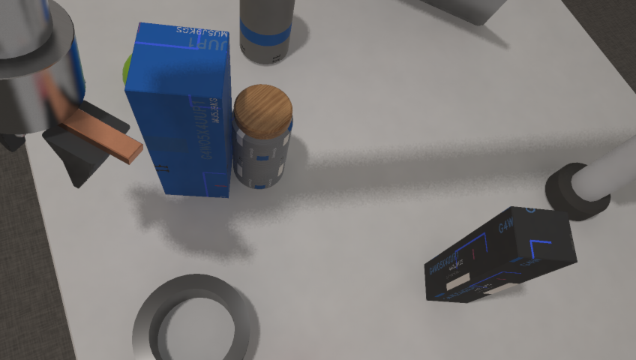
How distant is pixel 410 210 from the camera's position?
551mm

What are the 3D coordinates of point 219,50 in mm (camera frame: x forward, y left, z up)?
(358, 78, 103)

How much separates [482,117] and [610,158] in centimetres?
17.1

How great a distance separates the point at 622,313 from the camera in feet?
1.762

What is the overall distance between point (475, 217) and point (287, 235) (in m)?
0.235

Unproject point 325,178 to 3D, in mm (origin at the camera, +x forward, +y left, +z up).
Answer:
(551, -10, 1)

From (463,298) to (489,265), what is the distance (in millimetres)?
122

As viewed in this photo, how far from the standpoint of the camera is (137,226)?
1.615ft

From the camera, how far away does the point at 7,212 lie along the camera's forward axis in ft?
3.700

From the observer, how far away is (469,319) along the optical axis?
50.6cm

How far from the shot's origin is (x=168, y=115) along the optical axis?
1.190ft

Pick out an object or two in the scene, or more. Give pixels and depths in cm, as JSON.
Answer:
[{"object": "box", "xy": [184, 106], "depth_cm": 35.1}, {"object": "jar", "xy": [261, 135], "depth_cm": 41.7}]

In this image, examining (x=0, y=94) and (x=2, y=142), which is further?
(x=2, y=142)

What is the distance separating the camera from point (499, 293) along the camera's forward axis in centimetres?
52.4

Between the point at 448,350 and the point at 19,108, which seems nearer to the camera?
the point at 19,108

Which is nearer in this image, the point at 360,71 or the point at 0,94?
the point at 0,94

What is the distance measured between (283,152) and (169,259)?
16.8cm

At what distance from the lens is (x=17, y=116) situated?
202 mm
